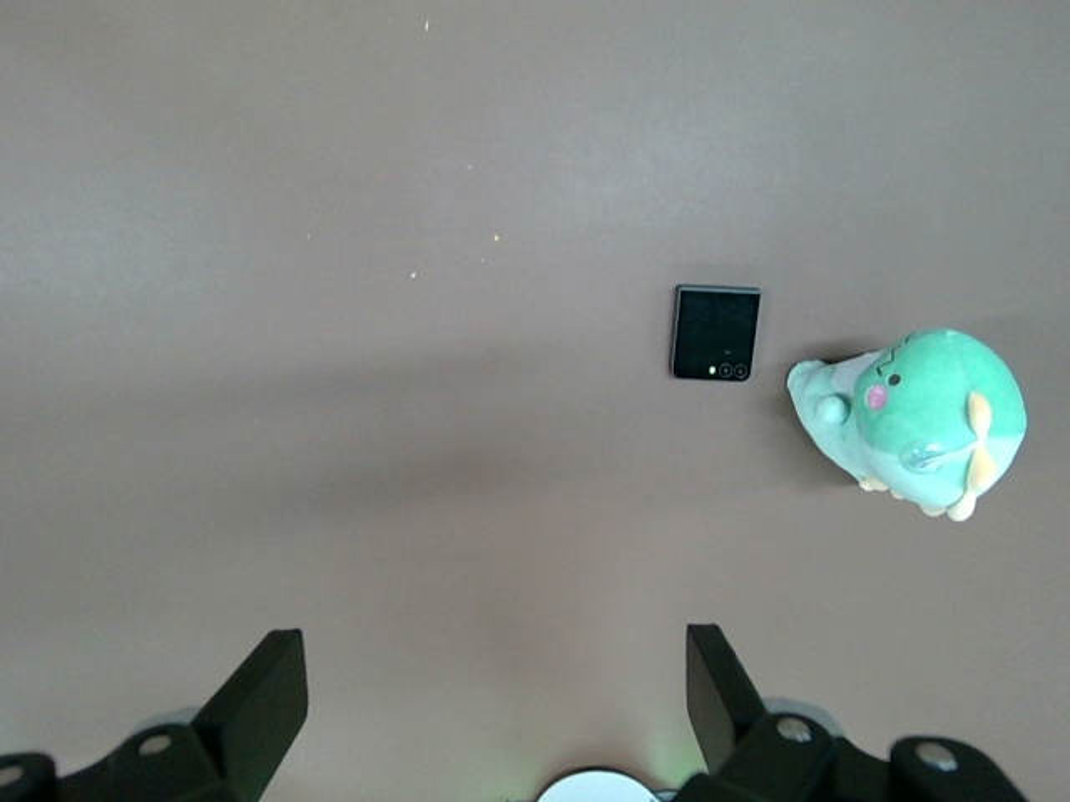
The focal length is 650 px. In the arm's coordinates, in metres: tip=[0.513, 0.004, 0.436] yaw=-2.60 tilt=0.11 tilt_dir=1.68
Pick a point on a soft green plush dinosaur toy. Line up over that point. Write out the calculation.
Soft green plush dinosaur toy: pixel (912, 416)
Going straight down, the gripper lands at: (544, 364)
Offset right in the picture ≈ 0.250 m
Offset up in the picture ≈ -0.010 m
Picture right, in the arm's axes = (cos(yaw), sin(yaw)) = (cos(-2.60), sin(-2.60)) = (-0.857, -0.516)
Picture up, in the arm's axes = (-sin(yaw), cos(yaw)) = (0.516, -0.857)
Move = offset right * picture right + offset up * picture up = 0.250 * (-0.857, -0.516) + (-0.010) * (0.516, -0.857) = (-0.219, -0.120) m
Goal = tip + move = (0.513, 0.004) + (-0.219, -0.120) = (0.294, -0.116) m
Distance to move = sqrt((-0.219)^2 + (-0.120)^2) = 0.250 m
Lined up already (within 0.02 m)? 0.250 >= 0.02, so no
